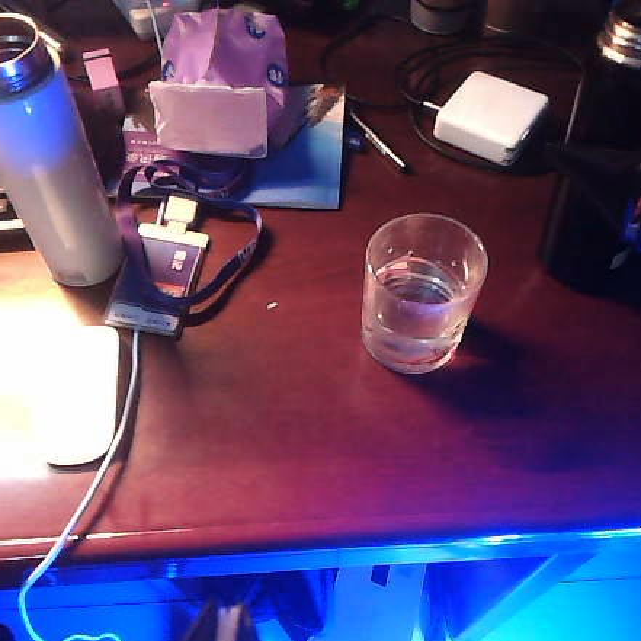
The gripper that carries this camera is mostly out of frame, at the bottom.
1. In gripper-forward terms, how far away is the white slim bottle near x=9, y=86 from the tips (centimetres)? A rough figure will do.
That'd be 34 centimetres.
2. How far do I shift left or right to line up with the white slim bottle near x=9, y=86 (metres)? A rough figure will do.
From here, 0.16 metres left.
